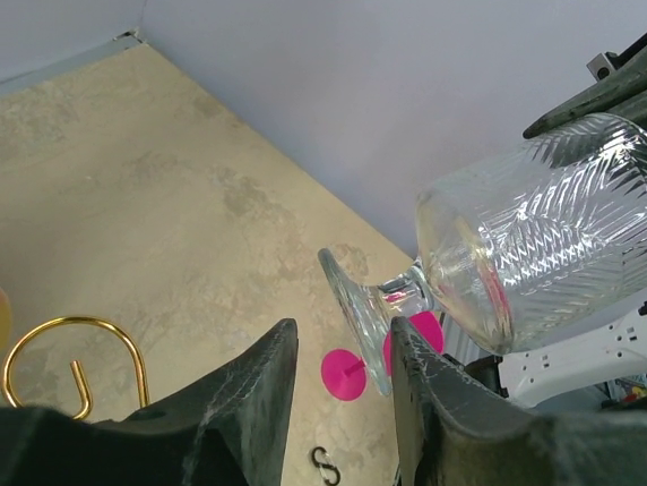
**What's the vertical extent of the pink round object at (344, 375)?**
3.3 centimeters

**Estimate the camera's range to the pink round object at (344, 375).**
62.8 centimeters

